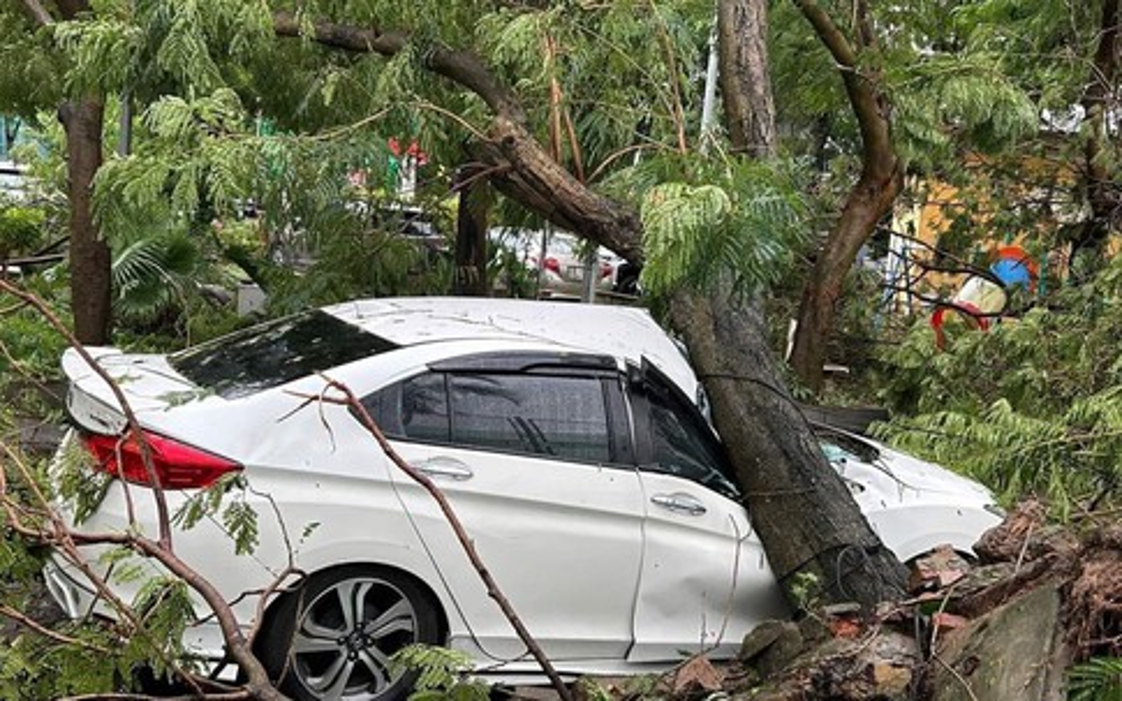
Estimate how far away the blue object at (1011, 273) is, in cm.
1007.4
